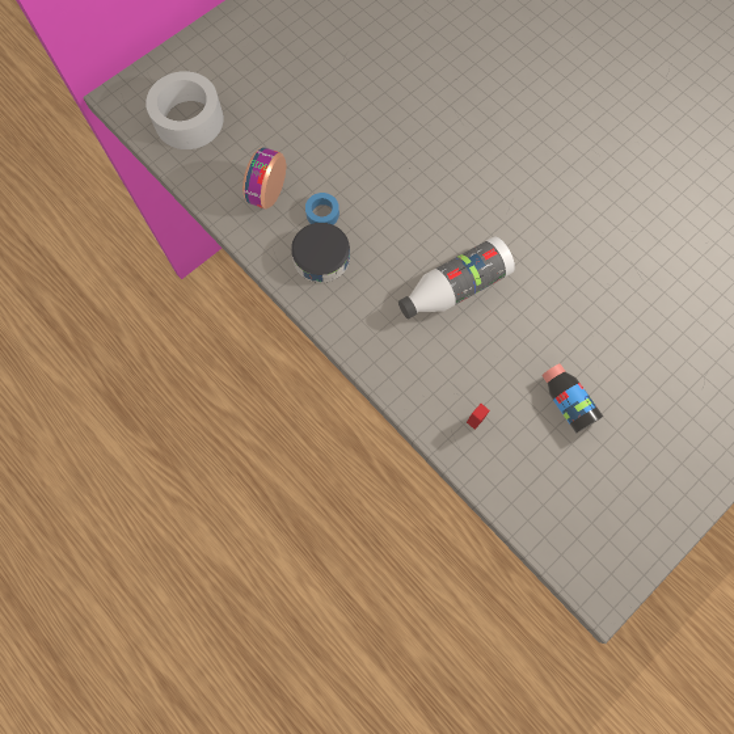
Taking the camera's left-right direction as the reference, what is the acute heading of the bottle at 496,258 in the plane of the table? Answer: 31 deg.
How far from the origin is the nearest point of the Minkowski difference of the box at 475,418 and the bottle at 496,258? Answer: 14.8 cm.
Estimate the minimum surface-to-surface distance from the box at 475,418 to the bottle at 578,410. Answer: 9.4 cm.
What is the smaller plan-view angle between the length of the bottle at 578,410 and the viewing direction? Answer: 31 deg.
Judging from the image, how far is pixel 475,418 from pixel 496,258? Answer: 23.1 cm.
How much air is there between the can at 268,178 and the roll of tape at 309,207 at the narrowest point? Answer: 4.8 cm.
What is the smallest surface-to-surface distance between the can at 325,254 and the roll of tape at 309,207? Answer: 0.7 cm.
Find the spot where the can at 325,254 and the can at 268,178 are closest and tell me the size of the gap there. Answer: 6.4 cm.
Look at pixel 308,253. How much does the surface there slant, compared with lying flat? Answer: 0 deg.
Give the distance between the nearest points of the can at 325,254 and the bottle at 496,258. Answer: 9.7 cm.
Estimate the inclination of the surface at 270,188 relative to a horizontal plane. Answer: 89 deg.
